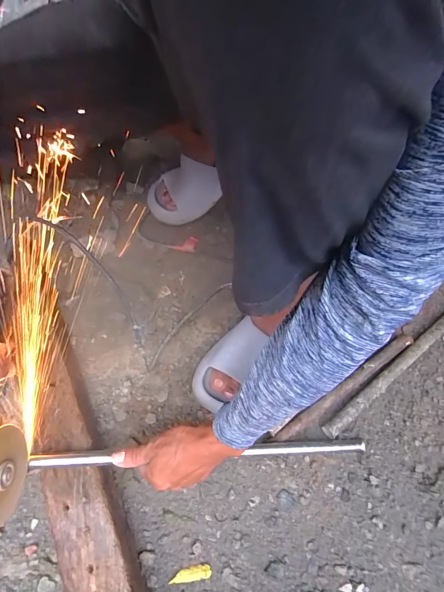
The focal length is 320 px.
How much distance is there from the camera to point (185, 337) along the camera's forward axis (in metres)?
0.555

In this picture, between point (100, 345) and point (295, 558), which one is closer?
point (295, 558)

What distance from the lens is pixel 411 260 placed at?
233mm

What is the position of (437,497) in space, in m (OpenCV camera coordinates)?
(0.313, 0.295, 0.435)

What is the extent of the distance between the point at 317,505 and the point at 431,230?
16.37 inches

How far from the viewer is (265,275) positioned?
0.269m

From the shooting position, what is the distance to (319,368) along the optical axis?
0.960 ft

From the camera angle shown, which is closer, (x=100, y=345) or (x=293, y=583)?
(x=293, y=583)

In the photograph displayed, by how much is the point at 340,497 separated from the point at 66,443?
0.399 metres

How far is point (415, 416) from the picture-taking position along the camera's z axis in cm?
49.4

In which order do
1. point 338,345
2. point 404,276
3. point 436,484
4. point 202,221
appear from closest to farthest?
point 404,276 → point 338,345 → point 436,484 → point 202,221

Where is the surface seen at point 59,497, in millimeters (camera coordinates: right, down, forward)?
(-210, 262, 388)

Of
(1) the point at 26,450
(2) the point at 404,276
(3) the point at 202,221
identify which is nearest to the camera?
(2) the point at 404,276

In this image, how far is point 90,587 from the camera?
0.336 meters

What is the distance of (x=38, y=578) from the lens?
0.389 m

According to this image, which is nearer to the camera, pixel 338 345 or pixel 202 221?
pixel 338 345

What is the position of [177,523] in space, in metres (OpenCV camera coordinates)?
(-0.063, 0.327, 0.425)

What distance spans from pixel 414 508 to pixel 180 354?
0.419 m

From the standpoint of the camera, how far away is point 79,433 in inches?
16.66

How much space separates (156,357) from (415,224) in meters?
0.420

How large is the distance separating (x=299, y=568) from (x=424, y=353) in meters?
0.389

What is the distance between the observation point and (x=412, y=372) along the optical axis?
1.728ft

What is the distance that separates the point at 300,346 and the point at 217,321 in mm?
281
